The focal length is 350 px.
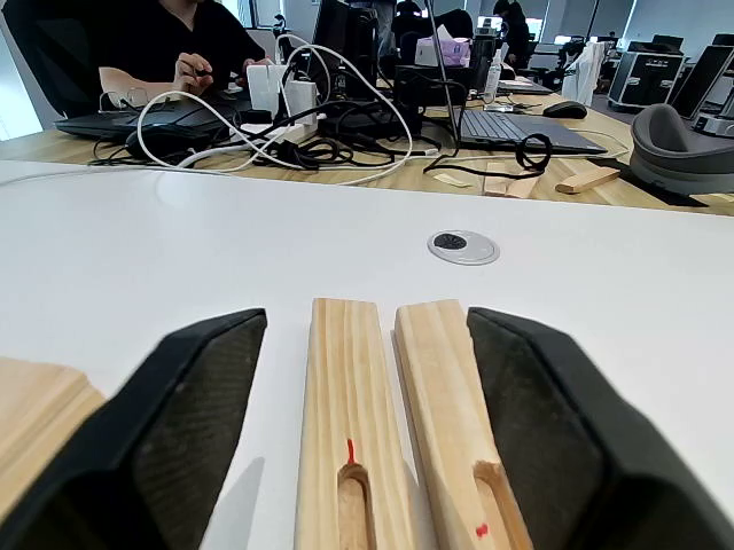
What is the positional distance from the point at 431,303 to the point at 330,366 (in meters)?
0.07

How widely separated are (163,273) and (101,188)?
212 mm

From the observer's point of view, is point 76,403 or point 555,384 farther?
point 76,403

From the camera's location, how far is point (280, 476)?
141mm

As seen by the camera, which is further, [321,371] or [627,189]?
[627,189]

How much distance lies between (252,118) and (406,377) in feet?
1.86

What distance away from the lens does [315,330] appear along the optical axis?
0.18m

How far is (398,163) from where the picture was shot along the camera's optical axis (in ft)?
1.61

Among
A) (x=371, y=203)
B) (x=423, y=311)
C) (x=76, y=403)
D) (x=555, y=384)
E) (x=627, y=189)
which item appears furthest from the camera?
(x=627, y=189)

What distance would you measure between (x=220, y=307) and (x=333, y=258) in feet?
0.30

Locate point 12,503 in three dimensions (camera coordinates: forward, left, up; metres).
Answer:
(0.116, 0.122, -0.072)

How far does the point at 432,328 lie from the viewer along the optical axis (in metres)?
0.18

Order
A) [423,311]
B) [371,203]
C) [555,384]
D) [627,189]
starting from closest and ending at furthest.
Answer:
[555,384], [423,311], [371,203], [627,189]

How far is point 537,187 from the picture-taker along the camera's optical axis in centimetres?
43.3

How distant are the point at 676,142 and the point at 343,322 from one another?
1.806 ft

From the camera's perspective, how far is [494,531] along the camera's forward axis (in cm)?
11.1

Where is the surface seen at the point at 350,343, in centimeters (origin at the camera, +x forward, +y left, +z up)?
(17.1, 0.8, -2.4)

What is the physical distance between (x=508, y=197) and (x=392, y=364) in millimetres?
295

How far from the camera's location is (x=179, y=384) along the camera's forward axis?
0.06 m

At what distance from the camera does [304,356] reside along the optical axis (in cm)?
19.2

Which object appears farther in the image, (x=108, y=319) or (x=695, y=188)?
(x=695, y=188)

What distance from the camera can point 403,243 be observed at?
29.4 cm

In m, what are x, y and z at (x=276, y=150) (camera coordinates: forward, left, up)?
(0.492, 0.125, 0.204)
